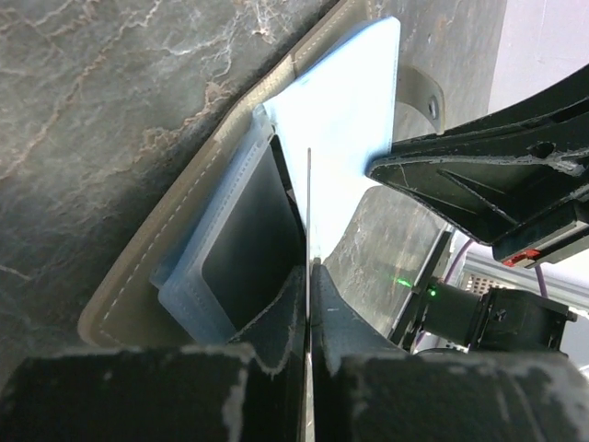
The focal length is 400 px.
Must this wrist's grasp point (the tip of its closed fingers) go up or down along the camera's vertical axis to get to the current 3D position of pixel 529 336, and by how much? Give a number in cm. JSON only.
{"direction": "down", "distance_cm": 9.6}

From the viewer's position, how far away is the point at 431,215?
0.413m

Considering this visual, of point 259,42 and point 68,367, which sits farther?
point 259,42

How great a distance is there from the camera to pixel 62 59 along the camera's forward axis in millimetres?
79

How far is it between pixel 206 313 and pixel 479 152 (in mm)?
142

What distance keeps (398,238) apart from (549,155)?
0.568ft

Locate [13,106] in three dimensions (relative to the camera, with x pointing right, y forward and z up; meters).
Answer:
(-0.051, 0.075, 0.021)

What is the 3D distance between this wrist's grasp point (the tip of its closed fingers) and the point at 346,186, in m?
0.059

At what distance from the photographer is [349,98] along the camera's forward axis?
0.156 metres

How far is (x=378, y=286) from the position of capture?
318mm

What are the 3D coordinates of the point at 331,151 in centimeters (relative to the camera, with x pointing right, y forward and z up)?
(1.6, 16.4, 2.9)

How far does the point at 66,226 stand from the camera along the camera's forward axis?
89 mm

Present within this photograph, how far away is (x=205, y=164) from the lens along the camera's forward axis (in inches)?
4.30

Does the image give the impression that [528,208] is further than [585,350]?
No

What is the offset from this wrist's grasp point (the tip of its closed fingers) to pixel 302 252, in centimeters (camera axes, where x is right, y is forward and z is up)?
(-0.3, 0.2, 0.7)

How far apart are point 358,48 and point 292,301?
0.324ft

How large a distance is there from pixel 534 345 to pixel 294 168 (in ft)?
1.197

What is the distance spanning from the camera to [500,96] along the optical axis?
0.548m

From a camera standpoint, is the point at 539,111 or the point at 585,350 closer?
the point at 539,111

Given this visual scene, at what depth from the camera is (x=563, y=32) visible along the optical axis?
46.0cm

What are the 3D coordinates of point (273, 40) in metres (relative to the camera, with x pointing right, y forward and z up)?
(-0.007, 0.129, 0.058)

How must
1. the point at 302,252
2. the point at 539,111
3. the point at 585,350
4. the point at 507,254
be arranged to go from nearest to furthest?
the point at 302,252 < the point at 539,111 < the point at 507,254 < the point at 585,350

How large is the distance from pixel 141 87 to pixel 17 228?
4.0cm

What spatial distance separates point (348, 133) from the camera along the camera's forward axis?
0.555ft

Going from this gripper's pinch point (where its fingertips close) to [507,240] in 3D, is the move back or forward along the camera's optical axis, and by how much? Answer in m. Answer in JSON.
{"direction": "forward", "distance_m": 0.053}

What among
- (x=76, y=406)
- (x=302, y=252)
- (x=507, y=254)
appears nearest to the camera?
(x=76, y=406)
